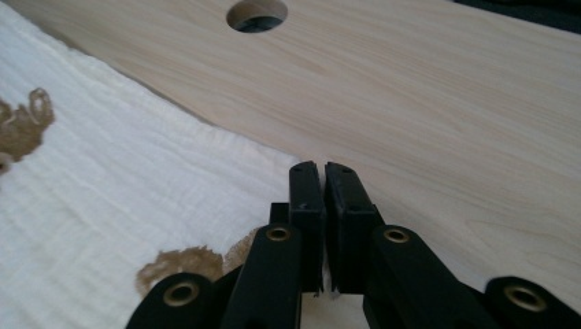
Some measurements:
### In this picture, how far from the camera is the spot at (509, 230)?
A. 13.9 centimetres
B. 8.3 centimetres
A

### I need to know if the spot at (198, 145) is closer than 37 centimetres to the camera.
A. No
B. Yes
B

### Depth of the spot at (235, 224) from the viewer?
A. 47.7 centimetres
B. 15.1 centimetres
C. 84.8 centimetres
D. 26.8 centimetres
B

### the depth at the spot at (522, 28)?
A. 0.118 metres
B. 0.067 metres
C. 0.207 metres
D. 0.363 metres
C

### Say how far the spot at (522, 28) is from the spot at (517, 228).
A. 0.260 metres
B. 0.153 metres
B

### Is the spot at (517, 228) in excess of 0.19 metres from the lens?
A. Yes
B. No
B

